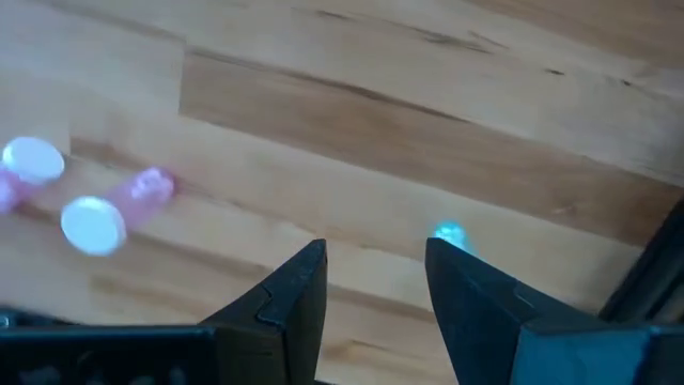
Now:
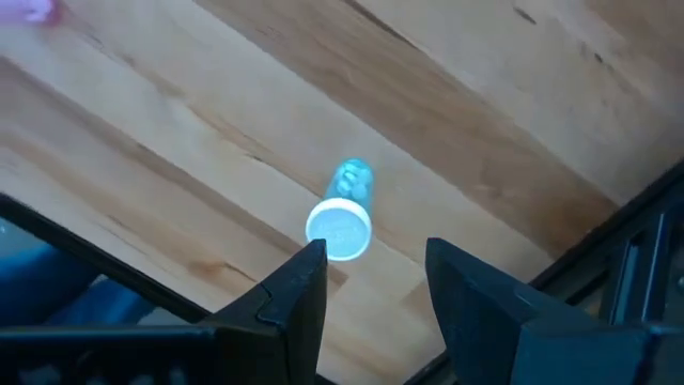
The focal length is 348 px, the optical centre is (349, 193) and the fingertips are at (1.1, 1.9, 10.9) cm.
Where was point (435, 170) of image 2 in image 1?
[515, 209]
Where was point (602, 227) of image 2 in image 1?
[674, 210]
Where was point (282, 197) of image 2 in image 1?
[391, 271]
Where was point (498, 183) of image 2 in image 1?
[571, 202]
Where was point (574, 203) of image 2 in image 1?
[645, 198]
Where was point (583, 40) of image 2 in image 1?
[607, 74]
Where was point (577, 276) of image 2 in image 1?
[666, 268]
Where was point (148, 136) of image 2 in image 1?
[262, 257]
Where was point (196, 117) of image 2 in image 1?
[302, 230]
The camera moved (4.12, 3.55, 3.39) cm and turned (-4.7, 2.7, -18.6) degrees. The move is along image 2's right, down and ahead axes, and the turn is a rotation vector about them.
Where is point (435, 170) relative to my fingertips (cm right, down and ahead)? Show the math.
Same point in image 1: (515, 209)
Lens distortion: small
With the camera's turn undone = (515, 209) rotated by (4.7, -2.7, 18.6) degrees = (486, 229)
Disparity in y = 229 − 170 = 59 px
Pixels from centre = 229 − 193 = 36 px
Depth = (focal length × move down − pixels from centre × move ahead) / disparity = (348 × 3.55 − 36 × 3.39) / 59 = (1235.4 − 122.04) / 59 = 1113.36 / 59 = 18.9 cm
Right of the camera = (x − centre x) × depth / focal length = (435 − 349) × 18.9 / 348 = 4.7 cm
Down from the camera = (y − centre y) × depth / focal length = (170 − 193) × 18.9 / 348 = -1.2 cm
Offset = (right, down, depth) − fingertips = (4.7, -1.2, 18.9) − (1.1, 1.9, 10.9) = (3.6, -3.1, 8.0) cm
Between the fingers? no
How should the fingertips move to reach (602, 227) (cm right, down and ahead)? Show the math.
Same point in image 1: (674, 210)
Lens distortion: small
With the camera's turn undone = (674, 210) rotated by (4.7, -2.7, 18.6) degrees = (625, 277)
Disparity in y = 277 − 227 = 50 px
Pixels from centre = 277 − 193 = 84 px
Depth = (focal length × move down − pixels from centre × move ahead) / disparity = (348 × 3.55 − 84 × 3.39) / 50 = (1235.4 − 284.76) / 50 = 950.64 / 50 = 19.0 cm
Right of the camera ≈ 14.0 cm
Down from the camera ≈ 1.9 cm
Offset = (right, down, depth) − fingertips = (14.0, 1.9, 19.0) − (1.1, 1.9, 10.9) = (12.9, 0.0, 8.1) cm
Between the fingers? no
